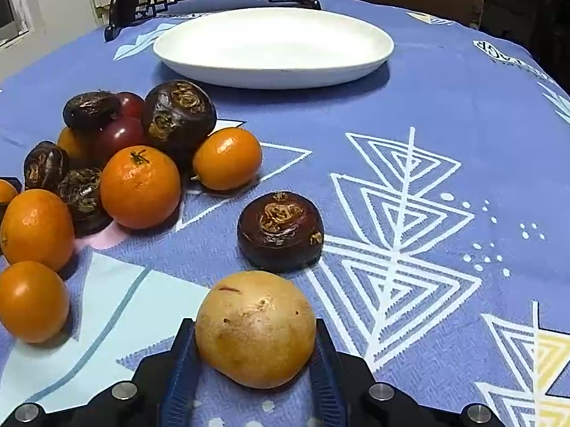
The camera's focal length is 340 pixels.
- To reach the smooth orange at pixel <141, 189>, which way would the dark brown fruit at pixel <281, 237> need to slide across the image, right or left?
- left
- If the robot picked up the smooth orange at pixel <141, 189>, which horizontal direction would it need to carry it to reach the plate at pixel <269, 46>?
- right
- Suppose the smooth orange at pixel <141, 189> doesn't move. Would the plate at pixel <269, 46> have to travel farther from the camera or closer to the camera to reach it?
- closer
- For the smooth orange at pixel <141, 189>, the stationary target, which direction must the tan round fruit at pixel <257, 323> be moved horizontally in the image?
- left
